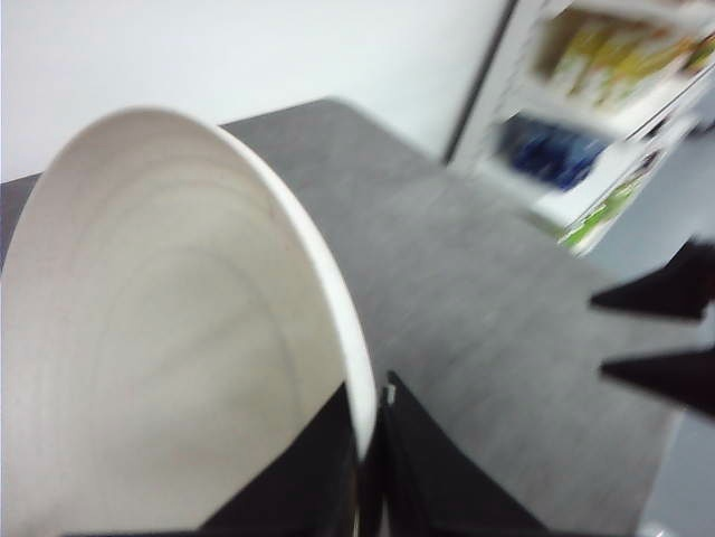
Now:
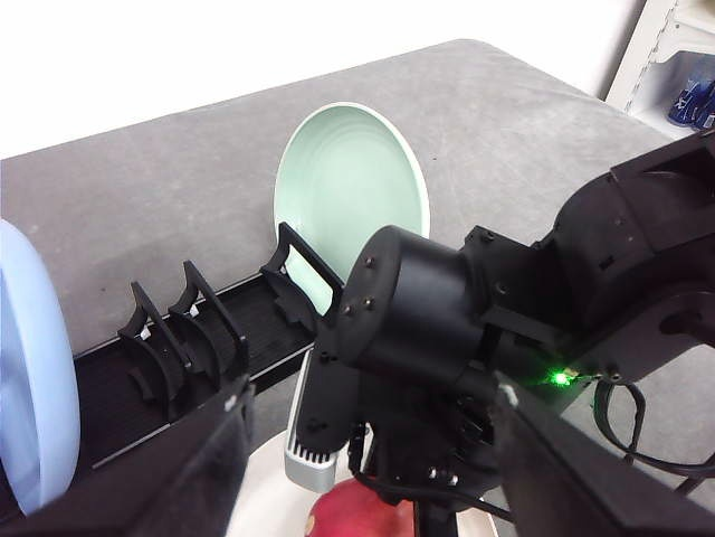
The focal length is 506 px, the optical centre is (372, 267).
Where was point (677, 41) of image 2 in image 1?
[518, 103]
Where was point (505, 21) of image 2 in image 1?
[370, 82]
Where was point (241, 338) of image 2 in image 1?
out of view
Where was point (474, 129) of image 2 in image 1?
[348, 207]
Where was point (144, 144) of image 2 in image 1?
out of view
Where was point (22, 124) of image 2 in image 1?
out of view
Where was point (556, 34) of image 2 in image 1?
[416, 92]
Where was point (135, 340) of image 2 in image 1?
out of view
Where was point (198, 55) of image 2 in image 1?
[28, 123]
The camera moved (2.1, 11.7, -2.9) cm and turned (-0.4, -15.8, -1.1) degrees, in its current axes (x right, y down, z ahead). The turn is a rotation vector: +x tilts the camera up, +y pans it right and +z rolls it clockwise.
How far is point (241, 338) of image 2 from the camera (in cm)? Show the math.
Same point in image 1: out of view, so can't triangulate
Depth ≈ 39.2 cm
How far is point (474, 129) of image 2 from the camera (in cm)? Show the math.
Same point in image 1: (348, 207)
Lens distortion: small
Corrected for the turn = (348, 207) rotated by (0.4, 15.8, 1.1) degrees = (491, 203)
Disparity in y = 203 − 129 = 74 px
Pixels from centre = 203 − 267 = -64 px
Depth = (focal length × move down − pixels from centre × move ahead) / disparity = (506 × 11.7 − (-64) × (-2.9)) / 74 = (5920.2 − 185.6) / 74 = 5734.6 / 74 = 77.5 cm
